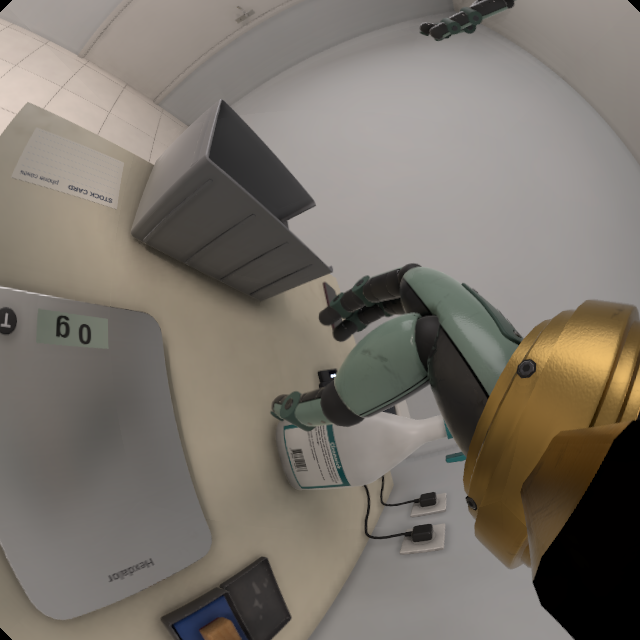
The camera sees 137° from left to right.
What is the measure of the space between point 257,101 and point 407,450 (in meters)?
2.322

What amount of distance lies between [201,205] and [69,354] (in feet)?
0.543

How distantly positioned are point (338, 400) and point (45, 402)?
7.10 inches

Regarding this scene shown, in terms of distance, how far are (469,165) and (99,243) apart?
125.3 centimetres

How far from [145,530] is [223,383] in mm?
181

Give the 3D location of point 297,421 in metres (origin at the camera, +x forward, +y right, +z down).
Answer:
(0.110, -0.010, 0.044)

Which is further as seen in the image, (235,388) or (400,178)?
(400,178)

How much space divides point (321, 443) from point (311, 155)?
4.579ft

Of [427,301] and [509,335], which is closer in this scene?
[509,335]

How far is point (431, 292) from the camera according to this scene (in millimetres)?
85

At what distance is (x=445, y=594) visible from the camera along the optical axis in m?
0.206

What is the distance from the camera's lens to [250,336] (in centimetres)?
35.6

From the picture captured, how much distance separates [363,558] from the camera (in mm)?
368

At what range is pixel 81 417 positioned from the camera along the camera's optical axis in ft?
0.390

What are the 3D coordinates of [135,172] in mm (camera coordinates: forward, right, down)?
(234, -222, -178)

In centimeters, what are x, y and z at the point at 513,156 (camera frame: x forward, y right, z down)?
(80.0, 84.9, -71.7)

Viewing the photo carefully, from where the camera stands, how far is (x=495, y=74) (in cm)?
81.5

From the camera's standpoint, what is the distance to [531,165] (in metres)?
0.762

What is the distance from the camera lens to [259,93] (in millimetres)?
1567

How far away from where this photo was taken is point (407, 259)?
97.9 centimetres

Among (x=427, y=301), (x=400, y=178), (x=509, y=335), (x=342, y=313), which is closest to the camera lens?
(x=509, y=335)

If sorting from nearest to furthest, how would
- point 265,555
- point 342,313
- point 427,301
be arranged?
point 427,301
point 342,313
point 265,555

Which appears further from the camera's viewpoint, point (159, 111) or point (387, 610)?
point (159, 111)
